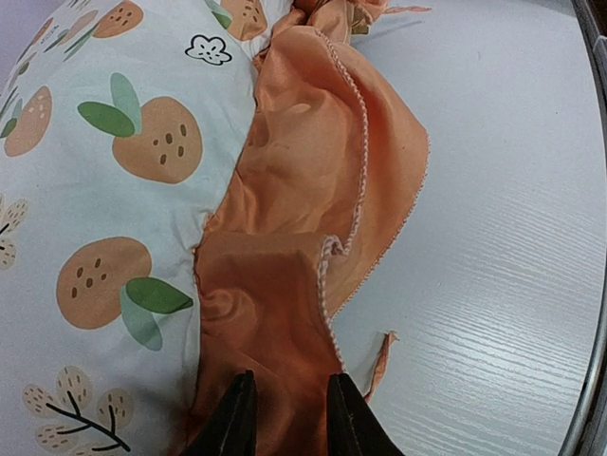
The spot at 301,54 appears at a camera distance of 14.0 centimeters.
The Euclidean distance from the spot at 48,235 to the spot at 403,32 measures 39.4 centimeters.
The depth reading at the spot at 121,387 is 8.5 centimeters.
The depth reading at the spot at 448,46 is 30.2 centimeters.
